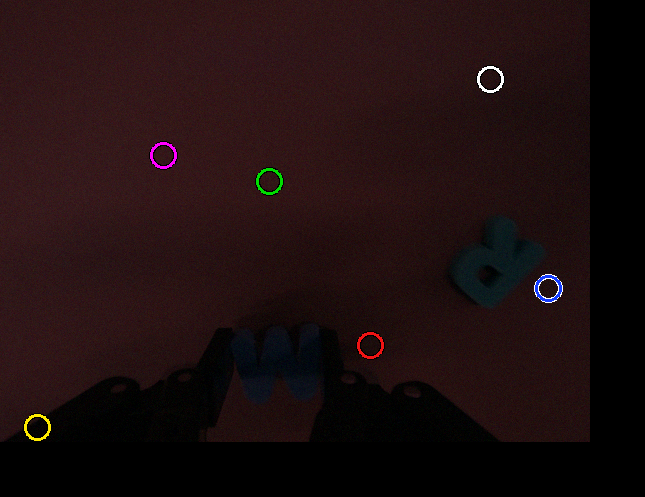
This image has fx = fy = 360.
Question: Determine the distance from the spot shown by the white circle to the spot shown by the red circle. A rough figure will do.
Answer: 122 millimetres

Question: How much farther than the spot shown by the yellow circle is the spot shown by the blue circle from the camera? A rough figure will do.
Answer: 62 millimetres

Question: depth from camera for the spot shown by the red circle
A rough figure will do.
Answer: 163 millimetres

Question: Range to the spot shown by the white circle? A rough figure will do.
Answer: 138 millimetres

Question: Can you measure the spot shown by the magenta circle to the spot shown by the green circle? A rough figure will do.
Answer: 45 millimetres

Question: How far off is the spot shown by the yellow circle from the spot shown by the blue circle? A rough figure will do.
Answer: 188 millimetres

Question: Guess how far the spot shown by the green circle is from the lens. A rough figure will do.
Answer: 149 millimetres

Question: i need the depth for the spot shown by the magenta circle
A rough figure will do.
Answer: 148 millimetres

